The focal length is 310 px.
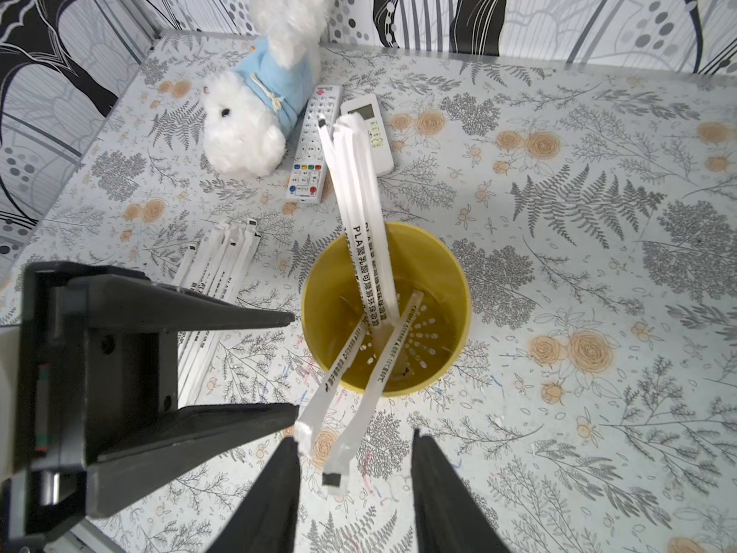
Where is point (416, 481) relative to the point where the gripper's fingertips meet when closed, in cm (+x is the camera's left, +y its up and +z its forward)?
(-1.7, -0.5, -0.5)

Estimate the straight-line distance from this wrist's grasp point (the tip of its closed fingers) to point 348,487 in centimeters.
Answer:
26.8

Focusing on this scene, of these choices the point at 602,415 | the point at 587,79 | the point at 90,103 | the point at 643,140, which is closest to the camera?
the point at 602,415

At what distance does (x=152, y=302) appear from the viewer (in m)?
0.12

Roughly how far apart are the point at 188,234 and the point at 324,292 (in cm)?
31.9

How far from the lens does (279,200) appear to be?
442 mm

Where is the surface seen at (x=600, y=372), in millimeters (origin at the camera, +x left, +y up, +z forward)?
(-226, -87, 312)

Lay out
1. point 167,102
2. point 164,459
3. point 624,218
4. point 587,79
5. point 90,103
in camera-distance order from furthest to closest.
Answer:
point 90,103, point 167,102, point 587,79, point 624,218, point 164,459

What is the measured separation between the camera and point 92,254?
0.47 metres

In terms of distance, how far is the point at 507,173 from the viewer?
39.3cm

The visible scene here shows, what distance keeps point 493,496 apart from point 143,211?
587 mm

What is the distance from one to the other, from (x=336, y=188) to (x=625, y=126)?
39.4 cm

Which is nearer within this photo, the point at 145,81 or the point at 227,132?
the point at 227,132

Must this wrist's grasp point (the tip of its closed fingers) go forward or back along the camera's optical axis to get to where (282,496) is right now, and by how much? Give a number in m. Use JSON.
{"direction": "back", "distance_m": 0.024}

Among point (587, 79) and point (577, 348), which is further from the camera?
point (587, 79)

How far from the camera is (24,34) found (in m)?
0.49

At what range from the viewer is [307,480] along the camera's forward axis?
32.4 centimetres

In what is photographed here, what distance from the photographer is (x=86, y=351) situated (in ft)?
0.38

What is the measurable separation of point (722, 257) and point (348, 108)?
456mm

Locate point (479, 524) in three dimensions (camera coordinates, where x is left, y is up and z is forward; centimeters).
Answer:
(-2.2, -4.6, 6.3)

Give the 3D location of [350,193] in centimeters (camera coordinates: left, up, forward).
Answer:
(1.2, 5.1, 20.5)

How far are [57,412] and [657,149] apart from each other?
55.1 cm

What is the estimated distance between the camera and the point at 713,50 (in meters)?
0.39

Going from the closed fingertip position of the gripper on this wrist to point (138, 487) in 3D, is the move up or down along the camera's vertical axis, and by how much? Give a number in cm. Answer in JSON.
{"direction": "down", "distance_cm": 2.5}

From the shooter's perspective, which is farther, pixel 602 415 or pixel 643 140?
pixel 643 140

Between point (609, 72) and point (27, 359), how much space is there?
608 millimetres

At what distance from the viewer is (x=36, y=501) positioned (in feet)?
0.36
